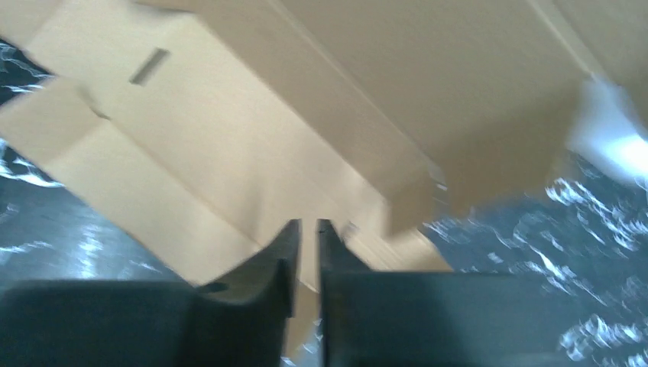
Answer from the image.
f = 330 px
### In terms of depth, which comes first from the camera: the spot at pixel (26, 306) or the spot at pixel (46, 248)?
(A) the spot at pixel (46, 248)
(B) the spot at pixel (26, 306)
B

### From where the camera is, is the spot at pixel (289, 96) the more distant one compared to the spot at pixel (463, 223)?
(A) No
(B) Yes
A

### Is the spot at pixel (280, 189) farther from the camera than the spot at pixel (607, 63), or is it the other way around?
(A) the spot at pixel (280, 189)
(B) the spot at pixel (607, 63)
A

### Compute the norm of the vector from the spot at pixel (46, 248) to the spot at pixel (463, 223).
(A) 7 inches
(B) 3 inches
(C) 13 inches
C

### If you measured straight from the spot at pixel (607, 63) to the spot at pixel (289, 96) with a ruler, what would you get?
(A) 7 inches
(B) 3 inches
A

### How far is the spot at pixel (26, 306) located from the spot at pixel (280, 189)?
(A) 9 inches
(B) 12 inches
A

